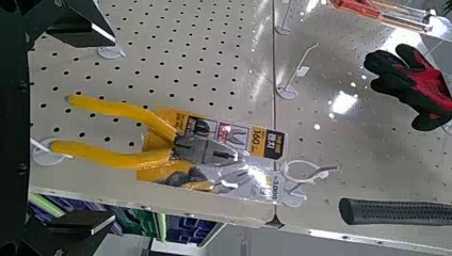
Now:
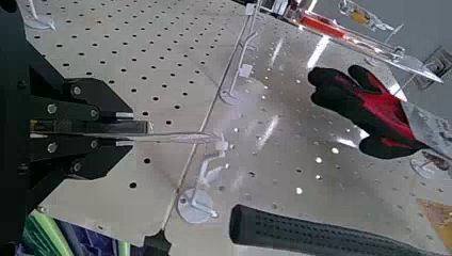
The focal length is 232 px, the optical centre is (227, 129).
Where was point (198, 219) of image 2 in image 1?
[296, 203]
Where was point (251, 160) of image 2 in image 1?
[318, 148]
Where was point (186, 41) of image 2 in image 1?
[230, 38]
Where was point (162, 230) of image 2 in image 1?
[275, 216]
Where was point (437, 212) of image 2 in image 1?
out of view
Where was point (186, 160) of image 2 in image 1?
hidden
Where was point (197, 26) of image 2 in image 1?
[233, 17]
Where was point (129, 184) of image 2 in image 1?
hidden
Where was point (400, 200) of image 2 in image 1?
[435, 159]
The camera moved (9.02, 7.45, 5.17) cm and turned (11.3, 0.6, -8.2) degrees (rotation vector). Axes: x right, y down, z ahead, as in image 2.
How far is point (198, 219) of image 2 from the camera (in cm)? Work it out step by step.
Match in image 1: (296, 203)
Lens distortion: small
Corrected for the turn = (296, 203) rotated by (-11.3, -0.6, 8.2) degrees = (284, 267)
Disparity in x = 284 - 198 = 86 px
Pixels from centre = 284 - 227 = 57 px
Depth = (focal length * move right - pixels from centre * move ahead) / disparity = (232 * 9.02 - 57 * 5.17) / 86 = (2092.64 - 294.69) / 86 = 1797.95 / 86 = 20.9 cm
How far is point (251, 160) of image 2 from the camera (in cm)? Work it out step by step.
Match in image 1: (318, 148)
Lens distortion: small
Corrected for the turn = (318, 148) rotated by (-11.3, -0.6, 8.2) degrees = (312, 208)
Disparity in x = 312 - 251 = 61 px
Pixels from centre = 312 - 227 = 85 px
Depth = (focal length * move right - pixels from centre * move ahead) / disparity = (232 * 9.02 - 85 * 5.17) / 61 = (2092.64 - 439.45) / 61 = 1653.19 / 61 = 27.1 cm
